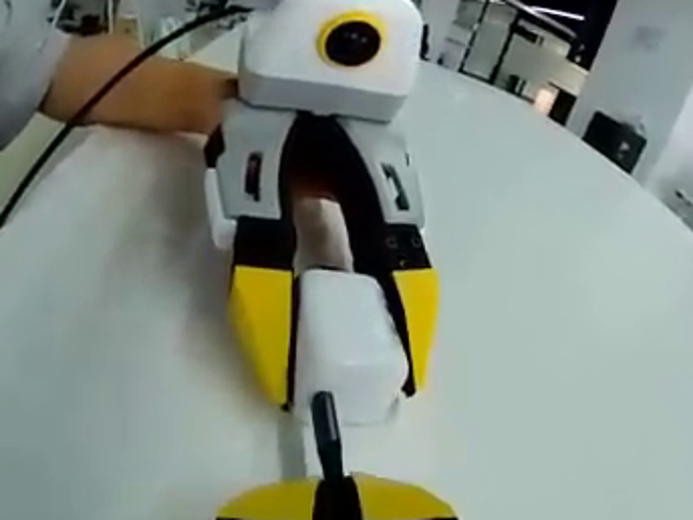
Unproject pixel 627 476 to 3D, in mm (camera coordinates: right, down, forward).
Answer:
(140, 103, 156)

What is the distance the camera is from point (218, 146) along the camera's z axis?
6.98 inches

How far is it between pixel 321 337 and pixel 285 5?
13.3 cm

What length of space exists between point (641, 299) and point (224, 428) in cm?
38.4

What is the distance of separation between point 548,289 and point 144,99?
0.336 m

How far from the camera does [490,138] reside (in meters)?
0.669

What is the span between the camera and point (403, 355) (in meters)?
0.145

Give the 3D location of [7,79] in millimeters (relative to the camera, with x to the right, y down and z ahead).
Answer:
(-256, -145, 226)

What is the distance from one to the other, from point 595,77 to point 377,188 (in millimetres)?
3560

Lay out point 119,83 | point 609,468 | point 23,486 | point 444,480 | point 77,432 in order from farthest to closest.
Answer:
1. point 119,83
2. point 609,468
3. point 444,480
4. point 77,432
5. point 23,486

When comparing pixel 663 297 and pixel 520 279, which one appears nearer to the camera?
pixel 520 279

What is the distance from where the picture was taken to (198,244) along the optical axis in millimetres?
206

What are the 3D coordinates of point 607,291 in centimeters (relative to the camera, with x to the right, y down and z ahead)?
(22.7, 2.3, 32.1)

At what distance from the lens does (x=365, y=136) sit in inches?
7.85

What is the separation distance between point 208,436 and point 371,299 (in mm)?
76

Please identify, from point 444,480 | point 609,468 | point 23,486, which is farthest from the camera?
point 609,468

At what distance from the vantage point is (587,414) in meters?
0.187

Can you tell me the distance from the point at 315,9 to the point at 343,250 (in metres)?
0.132

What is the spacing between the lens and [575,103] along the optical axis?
9.870 feet

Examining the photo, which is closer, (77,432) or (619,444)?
(77,432)

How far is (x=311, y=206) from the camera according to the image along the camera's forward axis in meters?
0.271

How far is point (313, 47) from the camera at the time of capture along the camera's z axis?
161mm

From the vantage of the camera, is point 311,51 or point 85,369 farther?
point 311,51
